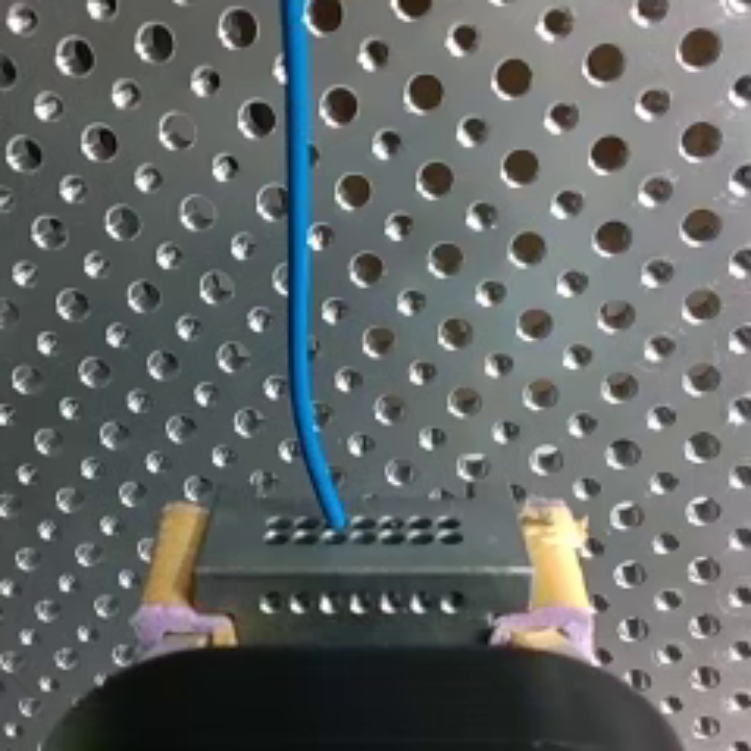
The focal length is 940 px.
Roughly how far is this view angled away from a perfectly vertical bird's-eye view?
25 deg
